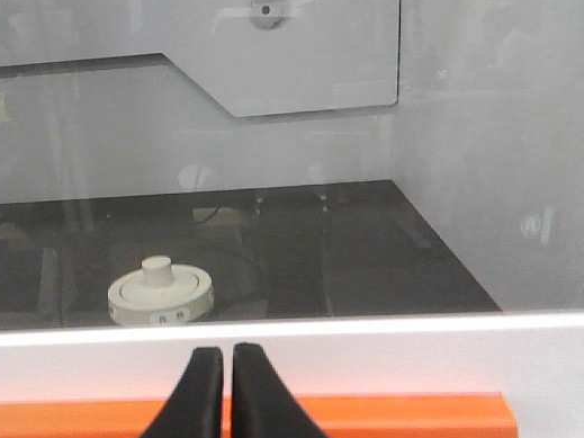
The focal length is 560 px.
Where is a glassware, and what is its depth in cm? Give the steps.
Pixel: (159, 293)
Edges: (108, 290), (213, 290)
Size in the image = 213 − 108 = 105 px
Actual size ≈ 8.2 cm
Depth = focal length × actual size / size in the image = 560 × 8.2 / 105 = 43.7 cm
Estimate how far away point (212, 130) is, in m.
0.97
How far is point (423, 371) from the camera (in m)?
0.27
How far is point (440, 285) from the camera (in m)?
0.58
